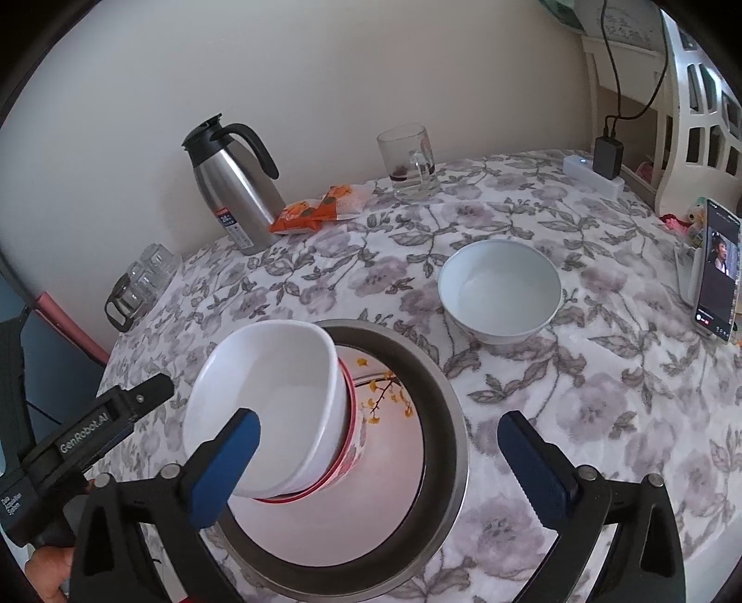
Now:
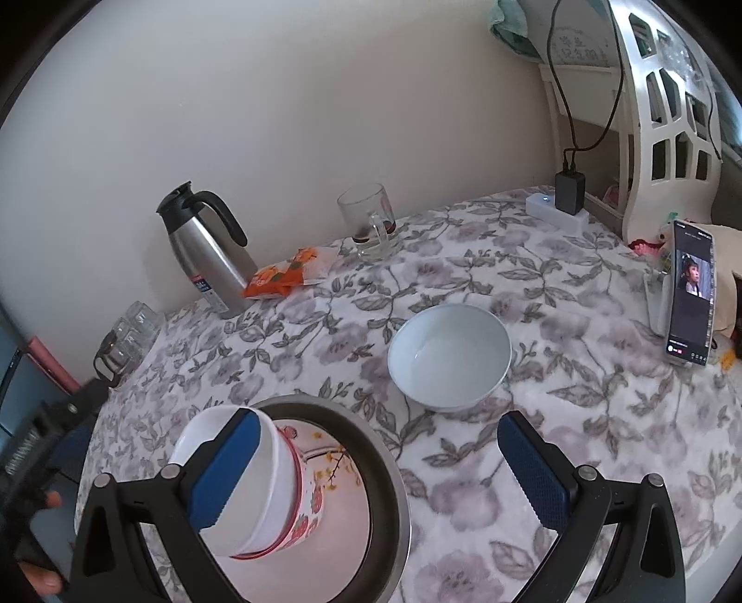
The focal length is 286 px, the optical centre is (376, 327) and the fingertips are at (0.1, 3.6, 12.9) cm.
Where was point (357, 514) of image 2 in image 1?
[407, 449]
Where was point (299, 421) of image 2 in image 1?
[343, 346]
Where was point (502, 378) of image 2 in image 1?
[551, 317]
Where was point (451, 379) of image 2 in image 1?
[501, 311]
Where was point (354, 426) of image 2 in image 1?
[406, 352]
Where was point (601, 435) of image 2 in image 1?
[637, 387]
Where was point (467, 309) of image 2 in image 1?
[515, 246]
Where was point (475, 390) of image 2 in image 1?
[524, 324]
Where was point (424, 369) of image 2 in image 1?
[473, 299]
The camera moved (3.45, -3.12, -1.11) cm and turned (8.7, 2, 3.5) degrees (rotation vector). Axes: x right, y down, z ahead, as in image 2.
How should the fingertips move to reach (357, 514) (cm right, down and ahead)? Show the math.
In image 1: (407, 449)
Lens distortion: too large to triangulate
Depth by eye ≈ 17.6 cm
Right of the camera ≈ -1.4 cm
Down from the camera ≈ 13.7 cm
From the fingertips = (right, down, depth) − fingertips = (-1.4, 13.7, 17.6) − (0.1, 3.6, 12.9) = (-1.5, 10.1, 4.7) cm
Between the fingers? no
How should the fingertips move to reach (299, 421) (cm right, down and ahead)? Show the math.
In image 1: (343, 346)
Lens distortion: too large to triangulate
Depth by eye ≈ 24.0 cm
Right of the camera ≈ -6.9 cm
Down from the camera ≈ 8.5 cm
From the fingertips = (right, down, depth) − fingertips = (-6.9, 8.5, 24.0) − (0.1, 3.6, 12.9) = (-7.0, 4.9, 11.1) cm
Between the fingers? no
